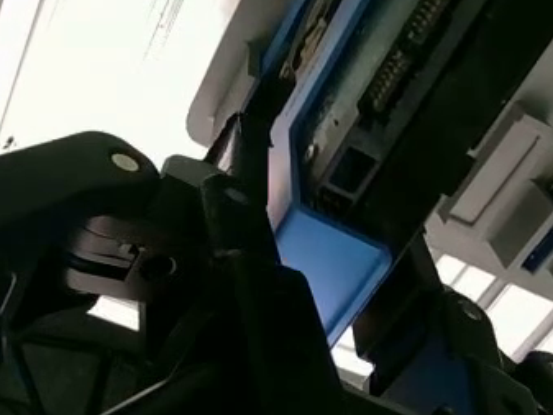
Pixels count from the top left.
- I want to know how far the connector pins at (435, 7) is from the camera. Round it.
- ~11 centimeters
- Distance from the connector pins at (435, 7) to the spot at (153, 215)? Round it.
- ~6 centimeters
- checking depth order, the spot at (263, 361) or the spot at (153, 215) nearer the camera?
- the spot at (263, 361)
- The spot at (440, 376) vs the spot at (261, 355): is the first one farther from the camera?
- yes
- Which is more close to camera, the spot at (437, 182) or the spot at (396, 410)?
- the spot at (396, 410)
